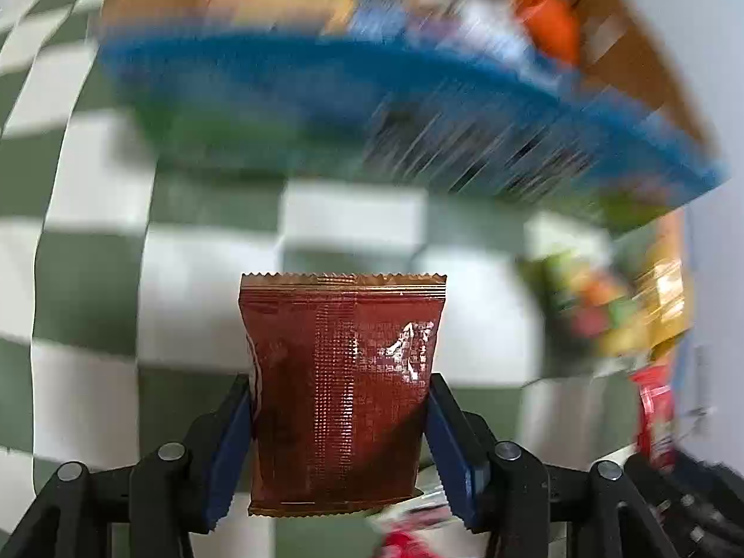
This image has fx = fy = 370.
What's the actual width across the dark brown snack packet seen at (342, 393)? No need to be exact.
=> 2in
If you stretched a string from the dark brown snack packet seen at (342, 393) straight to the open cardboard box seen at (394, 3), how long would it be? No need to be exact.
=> 10in
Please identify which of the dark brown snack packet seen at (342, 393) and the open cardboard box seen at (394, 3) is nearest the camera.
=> the dark brown snack packet
